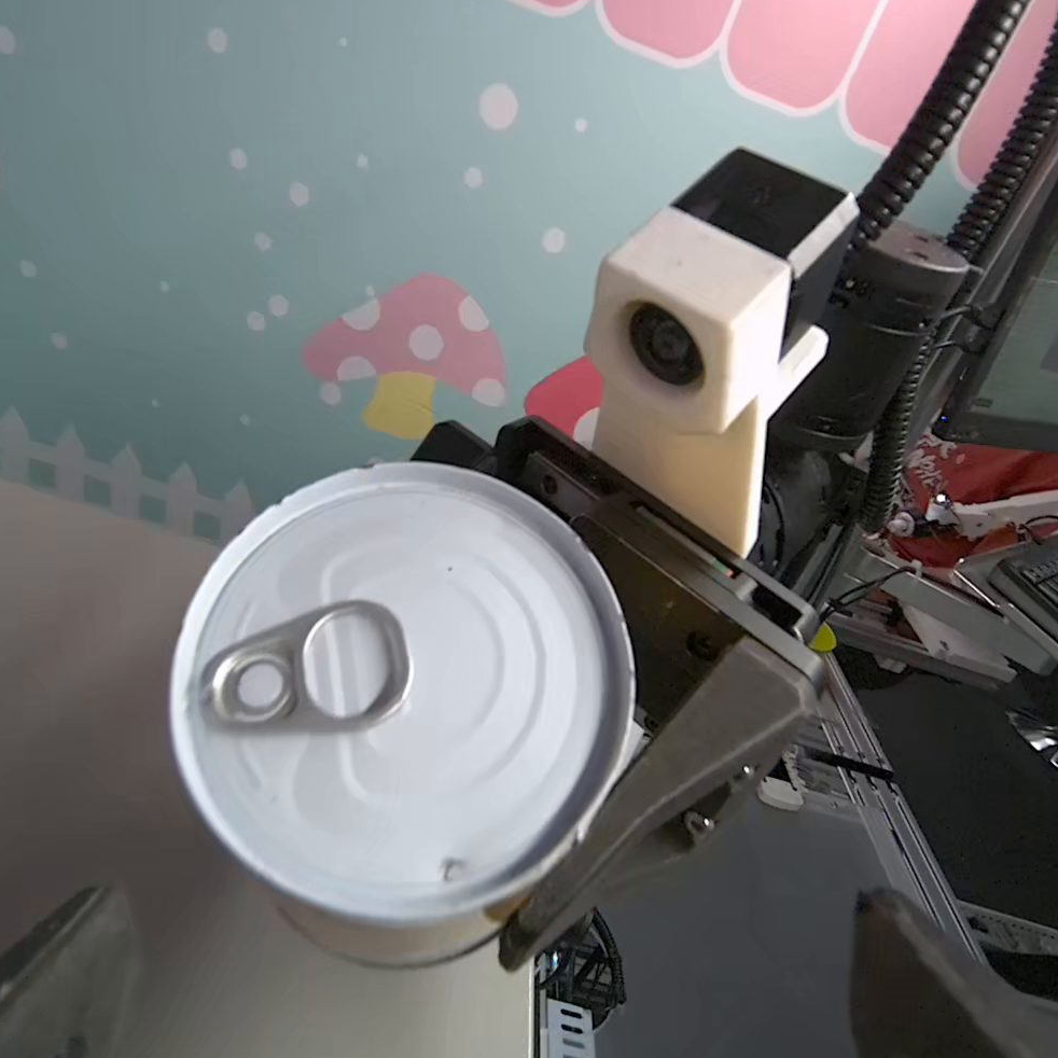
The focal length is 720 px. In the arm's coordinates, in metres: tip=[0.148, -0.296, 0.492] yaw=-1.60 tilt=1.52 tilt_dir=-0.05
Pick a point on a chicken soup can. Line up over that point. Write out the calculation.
Chicken soup can: at (402, 671)
Where the gripper would land: (475, 946)
Gap right in the picture ≈ -0.015 m
Gap up in the picture ≈ 0.034 m
Picture right, in the arm's axes = (cos(yaw), sin(yaw)) = (cos(-1.60), sin(-1.60)) = (-0.029, -1.000)
Picture up, in the arm's axes = (-sin(yaw), cos(yaw)) = (1.000, -0.029)
Move = gap right × picture right + gap up × picture up = -0.015 × (-0.029, -1.000) + 0.034 × (1.000, -0.029) = (0.034, 0.014) m
Target = tip + move = (0.148, -0.296) + (0.034, 0.014) = (0.182, -0.282) m
Length of the move = √(0.034² + 0.014²) = 0.037 m
Lined up already (within 0.02 m)? 0.037 ≥ 0.02, so no
